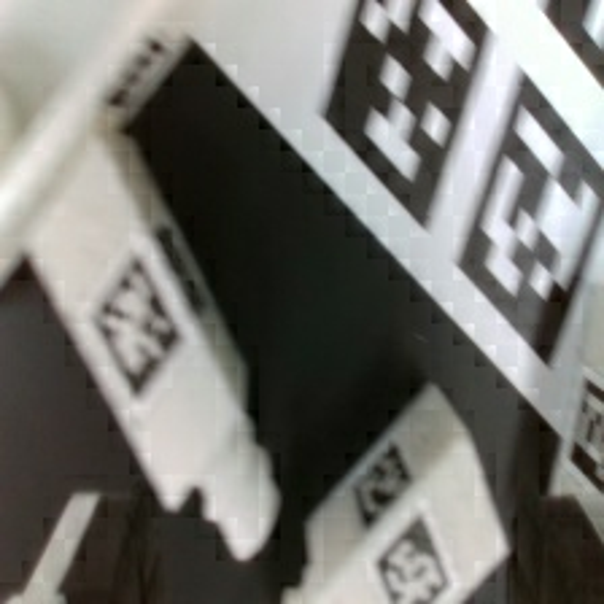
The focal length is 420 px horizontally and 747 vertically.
Operator: Find the real distance, not the image one, between point (155, 39) and point (457, 133).
Robot: 11.2 centimeters
Operator: What's the depth to point (20, 532)?
Robot: 16.7 centimeters
Operator: Quick sanity check: point (570, 101) more than 30 centimeters out from the camera?
Robot: No
Operator: is point (179, 165) closer than 6.5 centimeters to the camera
Robot: No
Operator: please estimate depth for point (211, 122)
Robot: 15.6 centimeters
Operator: Could you estimate how far point (155, 39) is from the camera?
Robot: 15.0 centimeters
Operator: i need the depth for point (457, 133)
Robot: 16.1 centimeters
Operator: Determine whether point (448, 351) is positioned at a distance of less than 41 centimeters from the camera.
Robot: Yes
